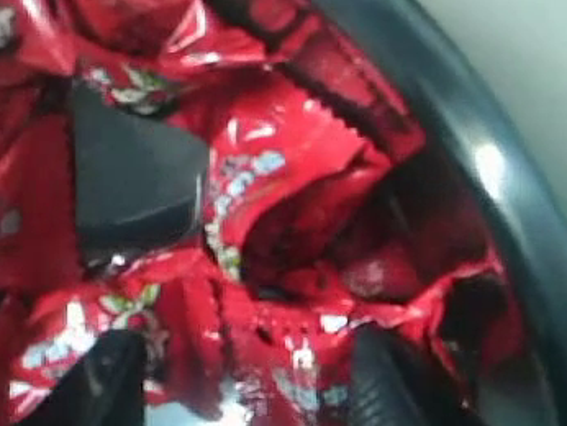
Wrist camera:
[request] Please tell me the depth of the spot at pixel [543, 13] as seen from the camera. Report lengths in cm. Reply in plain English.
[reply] The spot at pixel [543, 13] appears at a camera distance of 12.3 cm.
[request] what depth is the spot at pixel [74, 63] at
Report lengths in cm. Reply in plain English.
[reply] Along the camera's viewing axis, the spot at pixel [74, 63] is 11.7 cm out.
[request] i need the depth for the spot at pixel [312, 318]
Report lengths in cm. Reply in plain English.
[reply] From where the picture was taken, the spot at pixel [312, 318] is about 12.3 cm away.
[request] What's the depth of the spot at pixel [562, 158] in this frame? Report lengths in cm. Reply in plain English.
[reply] Measured from the camera, the spot at pixel [562, 158] is 12.8 cm away.
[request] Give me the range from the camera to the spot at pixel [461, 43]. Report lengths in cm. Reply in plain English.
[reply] The camera is separated from the spot at pixel [461, 43] by 12.6 cm.
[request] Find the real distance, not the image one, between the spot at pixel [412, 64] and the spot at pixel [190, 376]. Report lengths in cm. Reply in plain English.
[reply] The actual distance between the spot at pixel [412, 64] and the spot at pixel [190, 376] is close to 6.2 cm.
